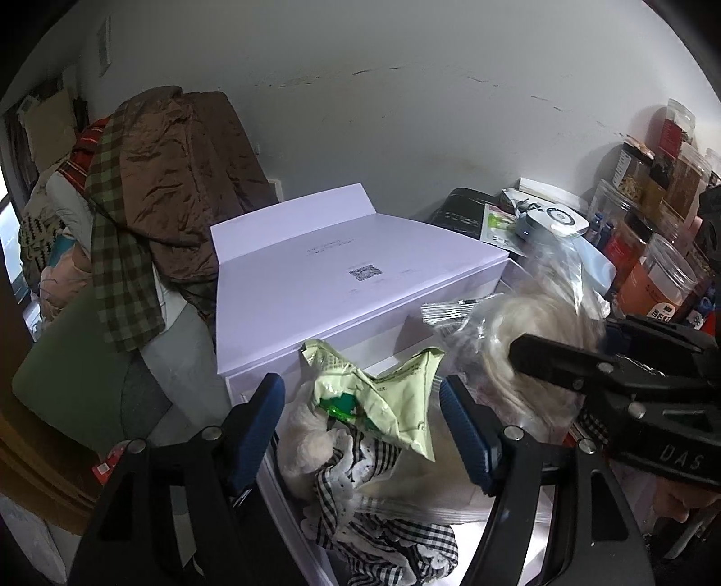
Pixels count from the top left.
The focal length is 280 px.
Input: Where along the depth axis is the spot at 588,353, counting from the camera?
A: 5.4 cm B: 8.4 cm
Output: B
Input: Is the distance from the camera to the spot at 517,268 smaller than the distance from the camera to the spot at 340,232?
A: No B: Yes
Output: B
Input: How far off is the spot at 559,363 from whoever took this picture?
A: 21.1 cm B: 9.2 cm C: 13.9 cm
Output: B
Input: Which is further off, the spot at 290,279 or the spot at 501,309?
A: the spot at 290,279 B: the spot at 501,309
Output: A
Input: What is the depth value of the spot at 508,134?
A: 21.8 cm B: 33.1 cm
Output: B
Input: Straight-line distance, the spot at 517,268 to the spot at 508,134?
A: 18.0 cm B: 50.9 cm C: 30.2 cm
Output: C
